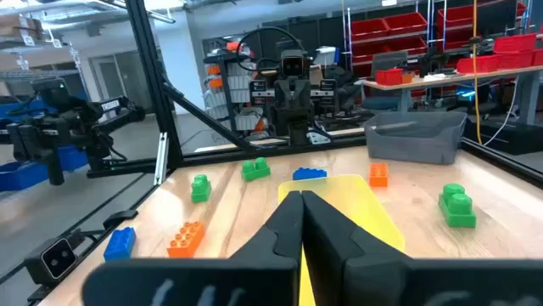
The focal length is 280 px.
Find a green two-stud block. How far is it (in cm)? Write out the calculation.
Position in the image: (455, 202)
Edge pixels: (450, 183), (461, 226)
Span in the image = sqrt((461 - 450)^2 + (226 - 183)^2) = 44 px
Real span ≈ 6.3 cm
Distance from the camera = focal length * real span / span in the image = 280 * 6.3 / 44 = 40.1 cm
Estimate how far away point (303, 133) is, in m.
0.74
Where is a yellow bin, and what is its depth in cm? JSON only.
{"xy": [344, 190], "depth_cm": 41.9}
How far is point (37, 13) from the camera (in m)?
3.77
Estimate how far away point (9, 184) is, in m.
2.92
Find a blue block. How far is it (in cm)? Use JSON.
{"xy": [123, 237], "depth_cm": 42.6}
